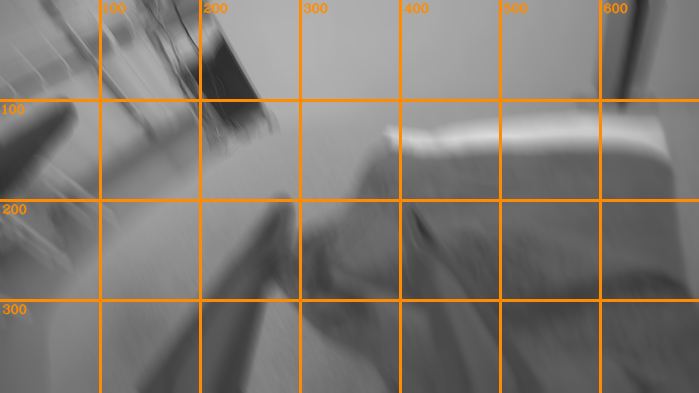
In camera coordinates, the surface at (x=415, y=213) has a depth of 9.9 cm.
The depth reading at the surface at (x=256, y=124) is 174.7 cm.
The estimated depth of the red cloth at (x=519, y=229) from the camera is 10.9 cm.
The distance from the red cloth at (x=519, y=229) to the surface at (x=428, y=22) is 57.1 cm.
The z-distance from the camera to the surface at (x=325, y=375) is 14.2 cm.
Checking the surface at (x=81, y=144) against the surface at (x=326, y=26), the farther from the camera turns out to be the surface at (x=81, y=144).
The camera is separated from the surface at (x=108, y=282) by 30.3 cm.
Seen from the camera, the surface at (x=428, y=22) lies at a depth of 54.0 cm.
